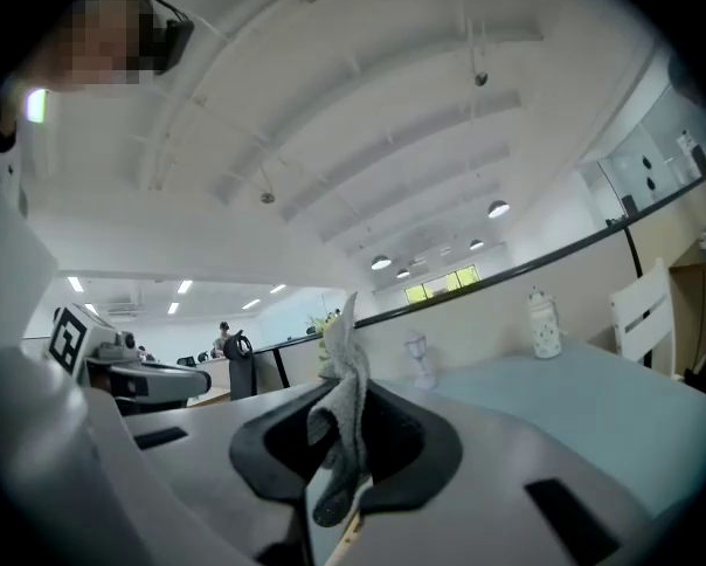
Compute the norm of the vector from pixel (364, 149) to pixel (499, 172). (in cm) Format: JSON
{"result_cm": 371.1}
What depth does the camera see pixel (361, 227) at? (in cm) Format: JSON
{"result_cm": 471.3}
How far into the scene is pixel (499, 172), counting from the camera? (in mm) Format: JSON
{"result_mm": 3402}
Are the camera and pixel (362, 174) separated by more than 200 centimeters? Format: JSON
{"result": true}
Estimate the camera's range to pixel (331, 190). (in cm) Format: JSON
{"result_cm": 324.6}
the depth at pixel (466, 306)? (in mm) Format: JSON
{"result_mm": 533}
